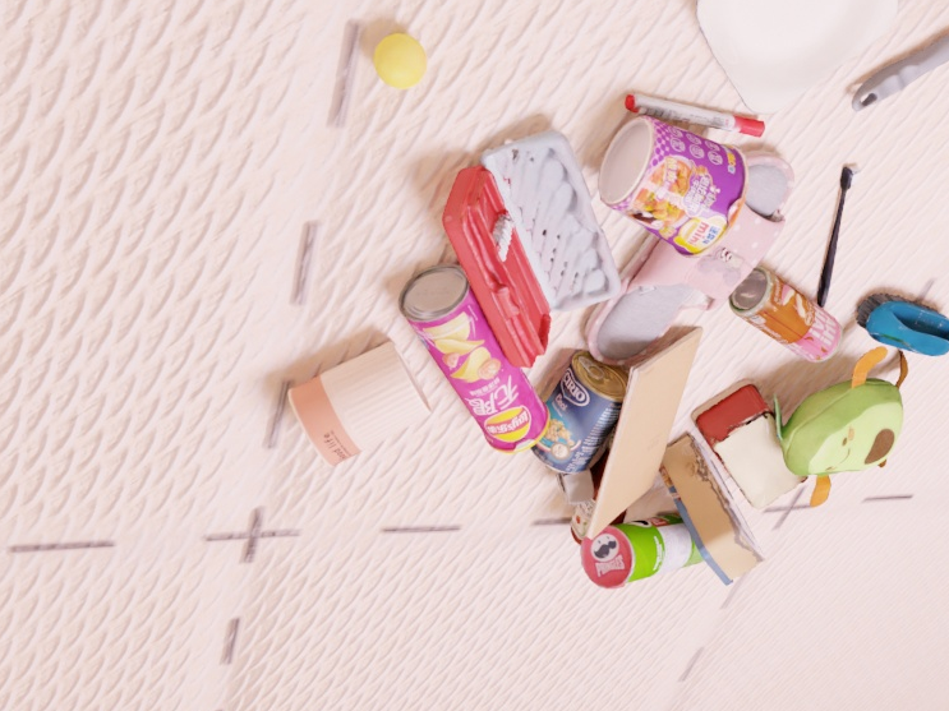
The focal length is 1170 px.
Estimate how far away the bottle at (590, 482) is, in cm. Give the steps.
Edges: (609, 433), (576, 544)
True span across the line of sight ≈ 13.1 cm
Apparent span = sqrt((609 - 576)^2 + (544 - 433)^2) = 116 px
Distance from the camera = focal length * true span / apparent span = 1170 * 13.1 / 116 = 132.1 cm
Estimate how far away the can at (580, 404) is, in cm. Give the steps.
Edges: (607, 363), (554, 470)
True span across the line of sight ≈ 12.4 cm
Apparent span = sqrt((607 - 554)^2 + (470 - 363)^2) = 119 px
Distance from the camera = focal length * true span / apparent span = 1170 * 12.4 / 119 = 121.9 cm
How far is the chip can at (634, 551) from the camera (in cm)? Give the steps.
Edges: (582, 566), (690, 533)
True span across the line of sight ≈ 13.4 cm
Apparent span = sqrt((690 - 582)^2 + (566 - 533)^2) = 113 px
Distance from the camera = focal length * true span / apparent span = 1170 * 13.4 / 113 = 138.7 cm
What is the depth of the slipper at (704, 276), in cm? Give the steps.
Edges: (590, 352), (792, 170)
True span across the line of sight ≈ 26.7 cm
Apparent span = sqrt((792 - 590)^2 + (352 - 170)^2) = 272 px
Distance from the camera = focal length * true span / apparent span = 1170 * 26.7 / 272 = 114.8 cm
